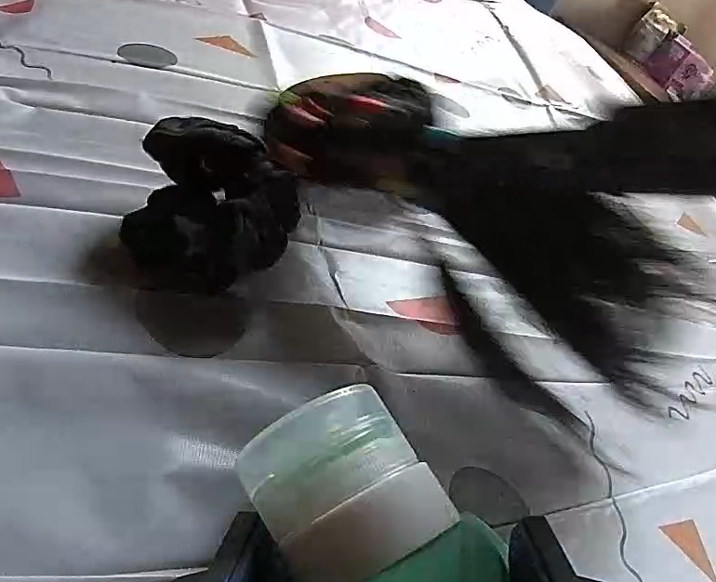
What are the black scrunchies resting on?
A patterned white tablecloth

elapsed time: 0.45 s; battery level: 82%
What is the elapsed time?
The elapsed time is 0.45 s.

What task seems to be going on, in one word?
Sorting

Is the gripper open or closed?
Open, around a container

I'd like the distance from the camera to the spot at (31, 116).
~0.185 m

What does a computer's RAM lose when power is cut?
Its stored data

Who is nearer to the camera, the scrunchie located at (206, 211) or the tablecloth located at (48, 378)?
the tablecloth

